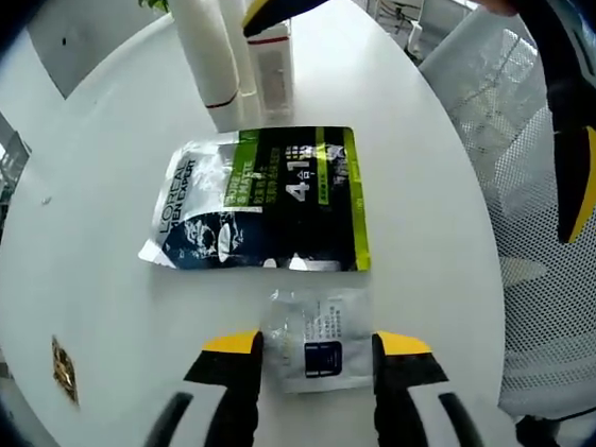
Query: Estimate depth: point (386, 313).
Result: 12.3 centimeters
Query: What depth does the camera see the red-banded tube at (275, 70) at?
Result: 13.3 centimeters
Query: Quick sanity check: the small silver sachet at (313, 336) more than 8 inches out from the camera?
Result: no
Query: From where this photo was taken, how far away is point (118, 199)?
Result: 16.7 centimeters
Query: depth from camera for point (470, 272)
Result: 12.8 centimeters
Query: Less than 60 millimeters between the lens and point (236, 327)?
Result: no
